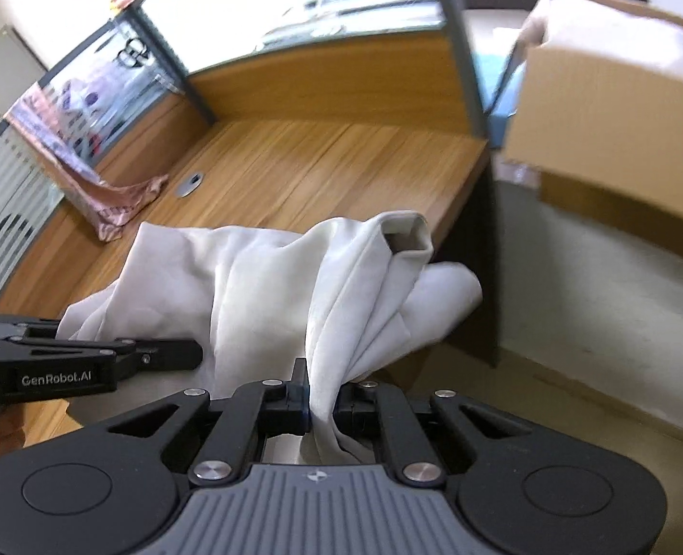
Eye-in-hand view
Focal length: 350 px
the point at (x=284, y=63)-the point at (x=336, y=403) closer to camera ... the point at (x=336, y=403)
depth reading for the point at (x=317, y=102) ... 52.7 centimeters
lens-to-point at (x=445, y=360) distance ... 100.6 centimeters
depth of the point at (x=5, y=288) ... 47.5 centimeters
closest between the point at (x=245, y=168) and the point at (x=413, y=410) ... the point at (x=413, y=410)
